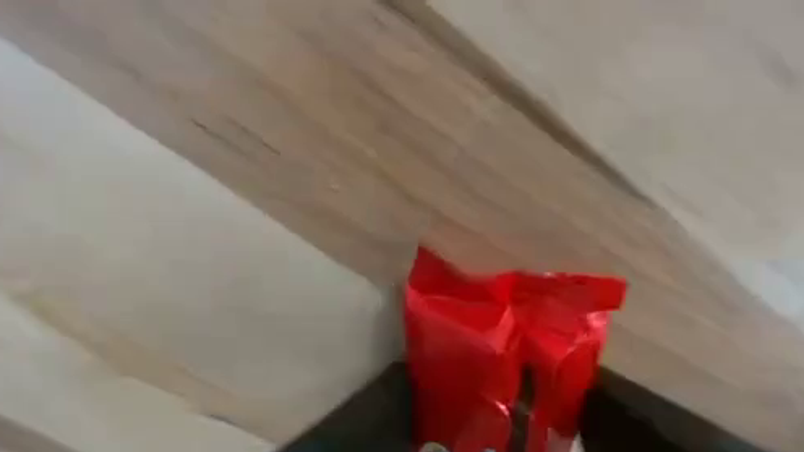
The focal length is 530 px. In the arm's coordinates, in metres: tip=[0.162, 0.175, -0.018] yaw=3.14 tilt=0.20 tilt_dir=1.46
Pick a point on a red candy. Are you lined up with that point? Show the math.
Red candy: at (504, 404)
Spot straight below the gripper: (505, 381)
Offset right in the picture ≈ -0.002 m
Offset up in the picture ≈ 0.013 m (as if seen from straight overhead; perspective puts the point's pixel below the landing spot)
Picture right, in the arm's axes = (cos(yaw), sin(yaw)) = (cos(3.14), sin(3.14)) = (-1.000, 0.002)
Picture up, in the arm's axes = (-sin(yaw), cos(yaw)) = (-0.002, -1.000)
Move = offset right × picture right + offset up × picture up = -0.002 × (-1.000, 0.002) + 0.013 × (-0.002, -1.000) = (0.002, -0.013) m
Target = tip + move = (0.162, 0.175) + (0.002, -0.013) = (0.164, 0.162) m
Length of the move = √(0.002² + (-0.013)²) = 0.013 m
Lined up (within 0.02 m)? 0.013 < 0.02, so yes
